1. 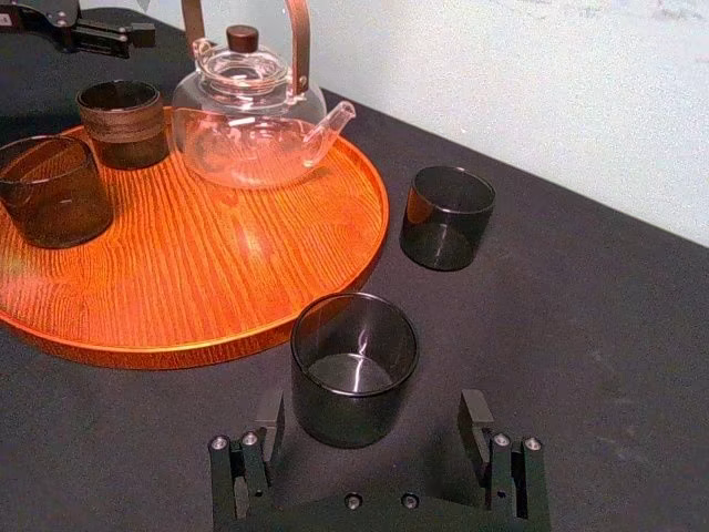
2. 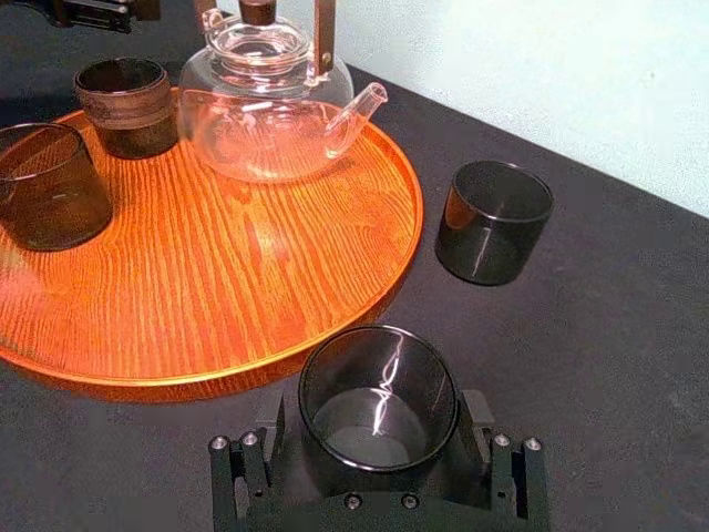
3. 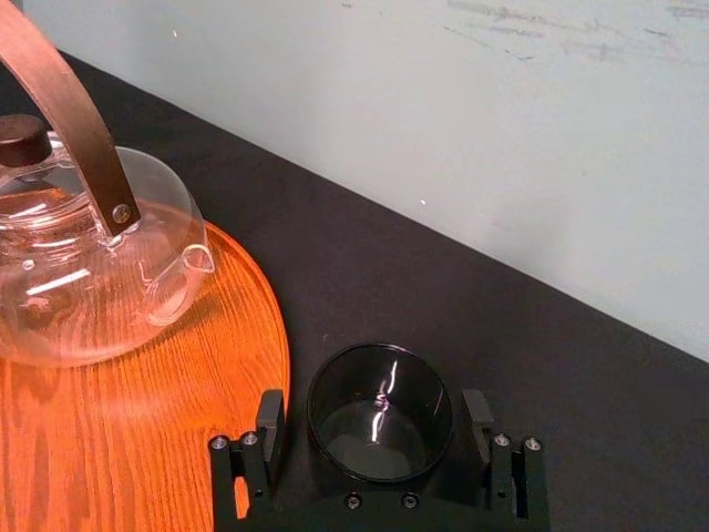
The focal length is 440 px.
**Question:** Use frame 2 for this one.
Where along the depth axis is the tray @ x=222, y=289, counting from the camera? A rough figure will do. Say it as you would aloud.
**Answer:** Two hundred seventy-seven millimetres

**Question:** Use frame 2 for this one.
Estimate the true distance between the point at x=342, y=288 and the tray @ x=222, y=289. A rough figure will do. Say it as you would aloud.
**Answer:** Seventy-seven millimetres

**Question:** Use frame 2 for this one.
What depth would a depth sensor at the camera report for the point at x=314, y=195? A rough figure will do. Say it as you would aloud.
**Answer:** Three hundred forty-nine millimetres

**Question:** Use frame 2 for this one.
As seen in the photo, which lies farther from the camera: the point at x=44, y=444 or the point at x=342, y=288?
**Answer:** The point at x=342, y=288

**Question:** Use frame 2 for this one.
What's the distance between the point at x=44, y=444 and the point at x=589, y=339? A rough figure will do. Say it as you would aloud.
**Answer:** Three hundred seven millimetres

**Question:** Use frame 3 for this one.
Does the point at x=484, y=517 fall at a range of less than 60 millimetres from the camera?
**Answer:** No

